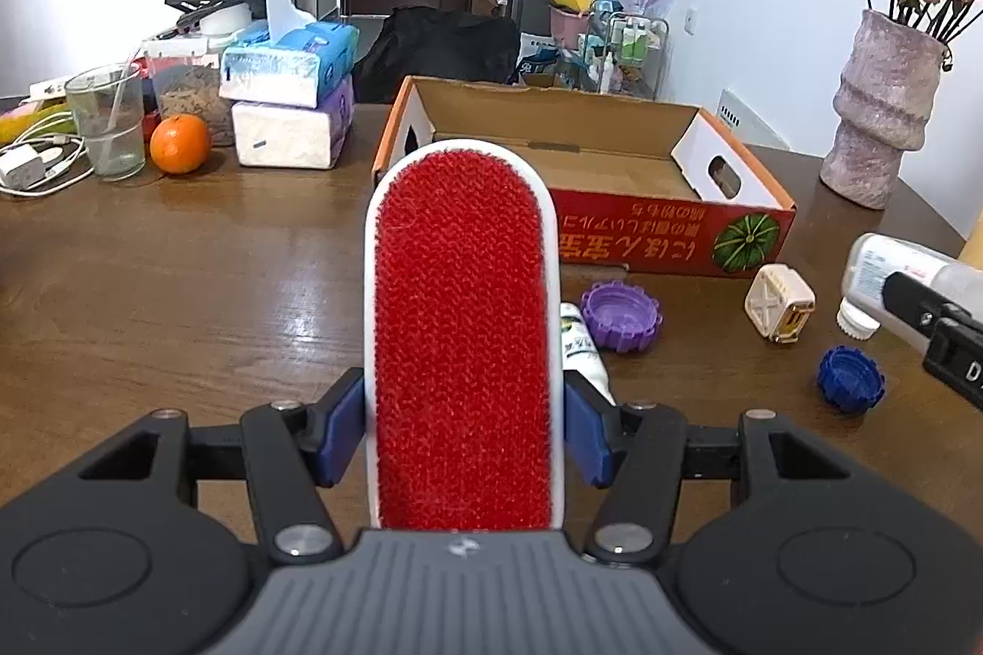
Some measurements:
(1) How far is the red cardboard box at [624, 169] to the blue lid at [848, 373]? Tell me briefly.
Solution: Around 12.9 in.
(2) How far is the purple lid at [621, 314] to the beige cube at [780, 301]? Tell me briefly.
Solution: Around 4.7 in.
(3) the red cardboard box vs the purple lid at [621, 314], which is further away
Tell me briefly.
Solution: Farther: the red cardboard box
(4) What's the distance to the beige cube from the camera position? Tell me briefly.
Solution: Looks like 13.4 in.
